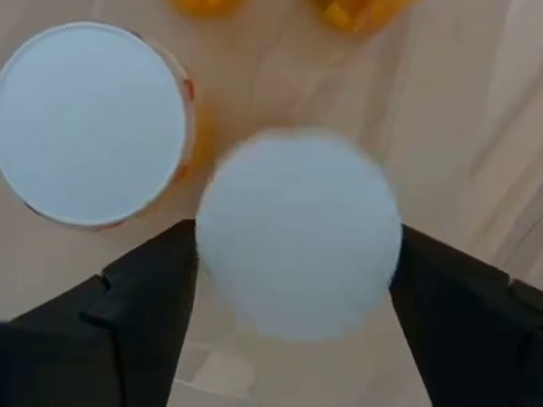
Sideways move to line up with the round white cap seen at (296, 248), please. Left 0.002 m
Report the depth value at the round white cap seen at (296, 248). 0.099 m
